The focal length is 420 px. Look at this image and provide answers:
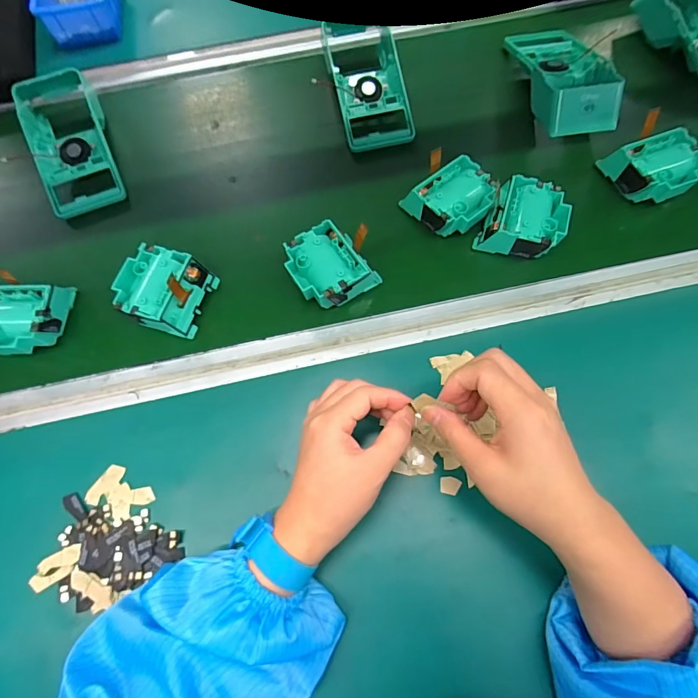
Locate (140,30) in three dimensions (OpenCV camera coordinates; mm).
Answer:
(-309, -473, 625)

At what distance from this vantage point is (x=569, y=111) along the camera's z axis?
45.9 centimetres

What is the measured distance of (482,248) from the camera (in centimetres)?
43.6

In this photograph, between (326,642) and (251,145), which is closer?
(326,642)

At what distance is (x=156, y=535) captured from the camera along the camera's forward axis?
1.158 feet

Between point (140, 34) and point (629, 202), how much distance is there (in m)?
0.705

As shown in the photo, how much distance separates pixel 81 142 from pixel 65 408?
326 millimetres

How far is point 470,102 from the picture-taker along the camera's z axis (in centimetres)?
52.7

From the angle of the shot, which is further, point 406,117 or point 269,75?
point 269,75

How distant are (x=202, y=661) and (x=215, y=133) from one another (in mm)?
542

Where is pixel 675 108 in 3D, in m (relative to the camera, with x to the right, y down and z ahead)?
(0.406, -0.300, 0.523)

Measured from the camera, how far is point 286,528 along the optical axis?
29.3 centimetres

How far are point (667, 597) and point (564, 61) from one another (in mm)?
574

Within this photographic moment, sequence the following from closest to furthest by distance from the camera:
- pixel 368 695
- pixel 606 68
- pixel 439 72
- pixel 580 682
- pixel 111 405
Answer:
pixel 580 682 < pixel 368 695 < pixel 111 405 < pixel 606 68 < pixel 439 72

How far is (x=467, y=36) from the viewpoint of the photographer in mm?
574

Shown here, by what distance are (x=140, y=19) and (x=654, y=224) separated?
753 mm

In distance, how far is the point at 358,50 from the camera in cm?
55.3

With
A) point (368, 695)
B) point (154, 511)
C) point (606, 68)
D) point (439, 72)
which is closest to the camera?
point (368, 695)

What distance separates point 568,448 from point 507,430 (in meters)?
0.042

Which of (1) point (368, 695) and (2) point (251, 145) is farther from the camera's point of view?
(2) point (251, 145)

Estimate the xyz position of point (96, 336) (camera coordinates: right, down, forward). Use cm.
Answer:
(-26.4, -1.3, 44.1)

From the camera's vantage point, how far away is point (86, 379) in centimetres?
41.3

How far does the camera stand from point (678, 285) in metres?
0.416
